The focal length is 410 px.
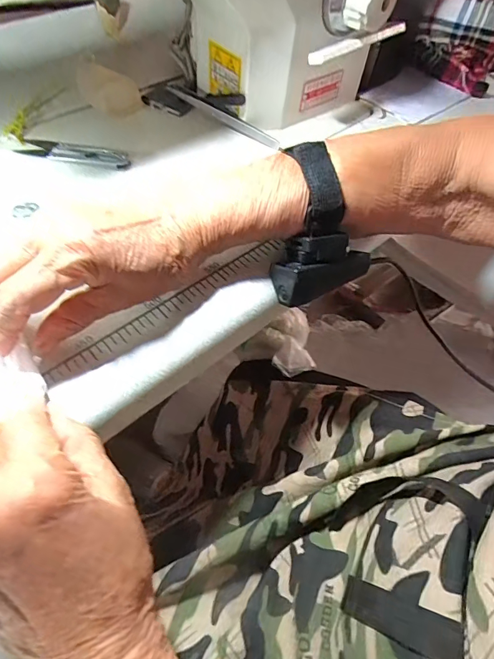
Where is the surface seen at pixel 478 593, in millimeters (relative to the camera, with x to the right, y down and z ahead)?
(115, 131, 203)

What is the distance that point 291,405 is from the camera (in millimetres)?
469

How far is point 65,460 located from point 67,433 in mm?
37

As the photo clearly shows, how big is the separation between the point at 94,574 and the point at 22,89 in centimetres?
43.2

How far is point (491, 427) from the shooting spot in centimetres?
37.9

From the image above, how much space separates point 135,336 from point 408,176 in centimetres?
21.2

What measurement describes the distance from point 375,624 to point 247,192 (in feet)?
0.957

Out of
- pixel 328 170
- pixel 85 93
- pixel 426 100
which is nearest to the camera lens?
pixel 328 170

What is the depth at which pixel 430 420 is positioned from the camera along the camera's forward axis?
1.349ft

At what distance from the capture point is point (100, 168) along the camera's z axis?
1.135ft

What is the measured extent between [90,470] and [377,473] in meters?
0.248

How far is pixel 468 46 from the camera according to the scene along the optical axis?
1.426ft

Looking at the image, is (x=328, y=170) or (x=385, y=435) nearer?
(x=328, y=170)

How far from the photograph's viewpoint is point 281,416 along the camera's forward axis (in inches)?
18.62

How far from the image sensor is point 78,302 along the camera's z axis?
0.229 m

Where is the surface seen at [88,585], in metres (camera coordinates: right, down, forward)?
(-0.062, 0.100, 0.160)

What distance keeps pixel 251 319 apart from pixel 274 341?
0.205m

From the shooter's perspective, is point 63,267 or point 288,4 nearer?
point 63,267

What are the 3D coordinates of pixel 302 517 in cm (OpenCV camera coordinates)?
(4.7, 15.9, 34.6)

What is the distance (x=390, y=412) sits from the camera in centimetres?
41.6

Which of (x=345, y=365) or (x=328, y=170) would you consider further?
(x=345, y=365)

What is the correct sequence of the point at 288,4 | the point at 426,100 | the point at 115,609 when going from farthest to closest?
the point at 426,100, the point at 288,4, the point at 115,609

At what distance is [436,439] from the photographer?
378mm
